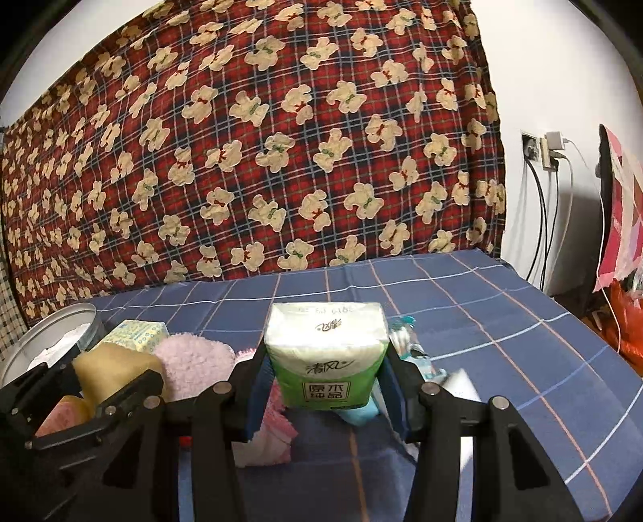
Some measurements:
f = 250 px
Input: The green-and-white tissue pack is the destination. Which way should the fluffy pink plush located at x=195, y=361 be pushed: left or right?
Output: Right.
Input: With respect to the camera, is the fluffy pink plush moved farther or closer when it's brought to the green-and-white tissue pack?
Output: Closer.
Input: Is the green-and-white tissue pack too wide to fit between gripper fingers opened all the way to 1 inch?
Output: Yep.
